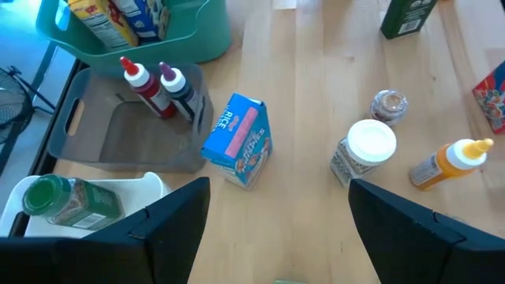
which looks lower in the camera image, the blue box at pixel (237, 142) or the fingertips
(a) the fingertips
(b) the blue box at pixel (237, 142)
(a)
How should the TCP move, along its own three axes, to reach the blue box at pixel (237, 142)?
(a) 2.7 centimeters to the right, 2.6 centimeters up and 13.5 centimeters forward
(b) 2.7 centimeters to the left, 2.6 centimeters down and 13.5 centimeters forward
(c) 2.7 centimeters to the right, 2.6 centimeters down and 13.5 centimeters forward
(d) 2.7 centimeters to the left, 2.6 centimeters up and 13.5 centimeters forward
(b)
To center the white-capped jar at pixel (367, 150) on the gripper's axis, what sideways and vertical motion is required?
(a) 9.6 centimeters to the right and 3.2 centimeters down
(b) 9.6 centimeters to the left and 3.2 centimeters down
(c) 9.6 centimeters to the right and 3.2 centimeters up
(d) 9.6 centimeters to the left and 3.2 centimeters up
(a)
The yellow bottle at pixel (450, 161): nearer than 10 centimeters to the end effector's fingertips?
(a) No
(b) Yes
(a)
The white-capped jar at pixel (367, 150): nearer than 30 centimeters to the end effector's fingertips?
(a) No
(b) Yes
(b)
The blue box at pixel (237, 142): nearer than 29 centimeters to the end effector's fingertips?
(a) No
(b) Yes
(b)
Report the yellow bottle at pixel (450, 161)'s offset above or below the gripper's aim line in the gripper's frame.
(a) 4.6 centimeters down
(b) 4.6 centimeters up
(a)
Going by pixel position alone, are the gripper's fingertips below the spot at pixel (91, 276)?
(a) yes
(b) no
(b)
